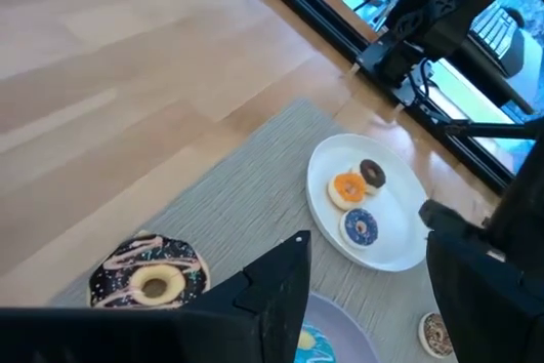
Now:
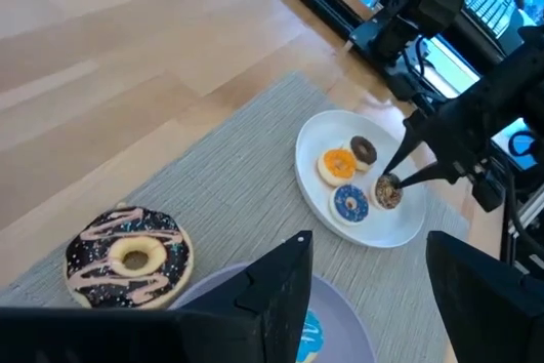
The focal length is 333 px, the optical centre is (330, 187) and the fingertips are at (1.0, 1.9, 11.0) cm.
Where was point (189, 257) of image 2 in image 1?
[206, 285]
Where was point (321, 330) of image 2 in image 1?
[334, 358]
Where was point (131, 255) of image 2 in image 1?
[151, 283]
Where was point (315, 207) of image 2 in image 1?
[325, 231]
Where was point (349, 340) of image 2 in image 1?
out of view
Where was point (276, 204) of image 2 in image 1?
[288, 229]
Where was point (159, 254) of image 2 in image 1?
[178, 282]
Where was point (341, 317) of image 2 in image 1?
[353, 342]
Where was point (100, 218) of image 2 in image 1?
[123, 247]
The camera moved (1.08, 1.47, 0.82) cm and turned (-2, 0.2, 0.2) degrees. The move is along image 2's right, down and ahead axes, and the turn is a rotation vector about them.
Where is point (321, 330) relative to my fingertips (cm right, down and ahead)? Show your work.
Same point in image 1: (334, 358)
Lens distortion: small
Without the rotation = (334, 358) rotated by (2, -0.2, -0.2) degrees = (333, 344)
Shift in y = 344 - 330 = 14 px
Pixels from centre = 344 - 187 = 157 px
Depth = (focal length * move down - pixels from centre * move ahead) / shift = (333 * 1.47 - 157 * 0.82) / 14 = (489.51 - 128.74) / 14 = 360.77 / 14 = 25.8 cm
Right of the camera = (x - centre x) * depth / focal length = (321 - 330) * 25.8 / 333 = -0.7 cm
Down from the camera = (y - centre y) * depth / focal length = (330 - 187) * 25.8 / 333 = 11.1 cm
From the fingertips = (right, down, depth) - fingertips = (-0.7, 11.1, 25.8) - (1.0, 1.9, 11.0) = (-1.7, 9.2, 14.8) cm
Between the fingers? no
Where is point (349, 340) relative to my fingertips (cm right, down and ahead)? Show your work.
Same point in image 1: out of view, so can't triangulate
Depth ≈ 31.5 cm
Right of the camera = (x - centre x) * depth / focal length = (349 - 330) * 31.5 / 333 = 1.8 cm
Down from the camera = (y - centre y) * depth / focal length = (340 - 187) * 31.5 / 333 = 14.5 cm
From the fingertips = (right, down, depth) - fingertips = (1.8, 14.5, 31.5) - (1.0, 1.9, 11.0) = (0.8, 12.6, 20.5) cm
Between the fingers? no
